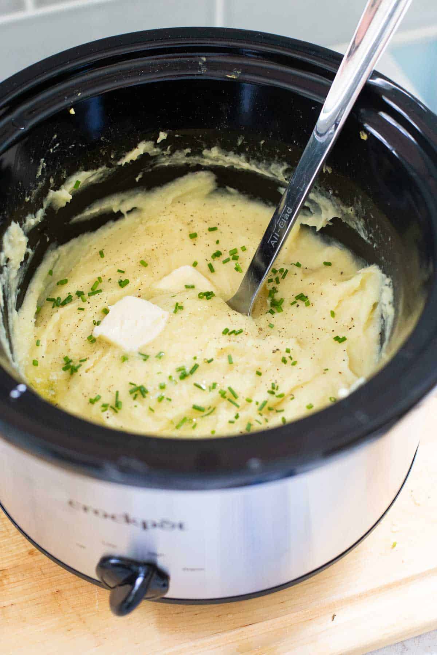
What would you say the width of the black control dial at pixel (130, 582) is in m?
0.035 metres
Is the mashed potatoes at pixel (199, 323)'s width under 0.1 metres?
no
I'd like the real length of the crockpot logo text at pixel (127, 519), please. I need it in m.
0.054 metres
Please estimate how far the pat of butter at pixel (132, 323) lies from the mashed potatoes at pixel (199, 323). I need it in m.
0.041 metres
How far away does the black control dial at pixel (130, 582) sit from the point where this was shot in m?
0.508 metres
